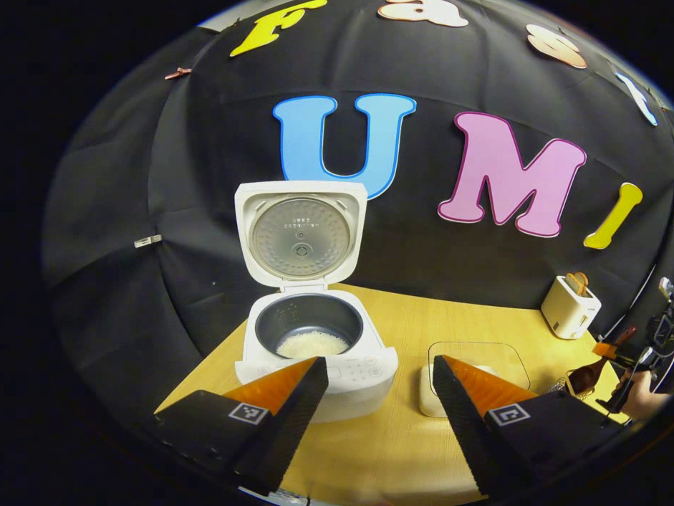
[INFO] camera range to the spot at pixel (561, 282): 45 cm
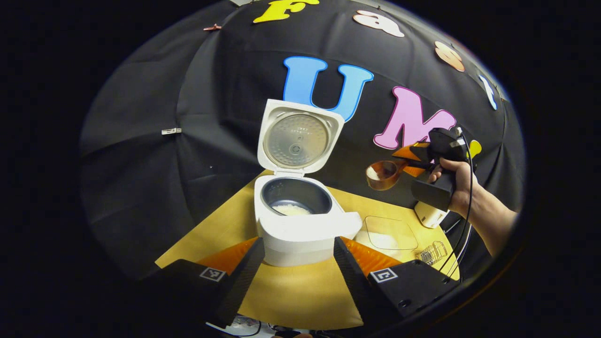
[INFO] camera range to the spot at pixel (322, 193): 46 cm
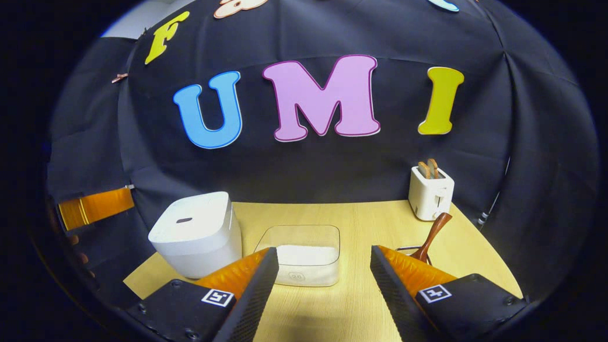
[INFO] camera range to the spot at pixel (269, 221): 71 cm
